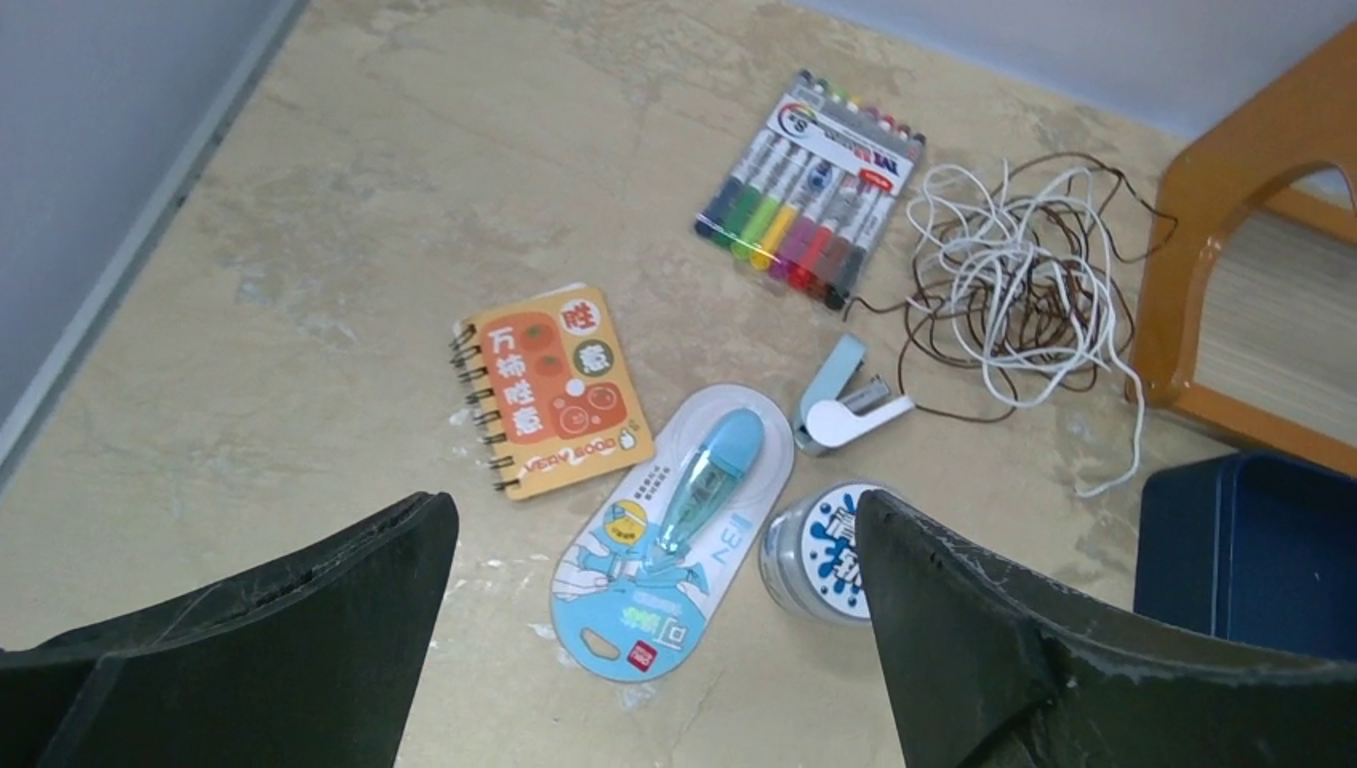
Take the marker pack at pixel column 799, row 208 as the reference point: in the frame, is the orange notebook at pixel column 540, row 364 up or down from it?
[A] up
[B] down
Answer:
B
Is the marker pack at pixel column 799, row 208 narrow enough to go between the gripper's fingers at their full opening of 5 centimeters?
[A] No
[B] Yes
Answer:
A
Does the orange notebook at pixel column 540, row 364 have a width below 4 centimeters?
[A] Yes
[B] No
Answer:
B
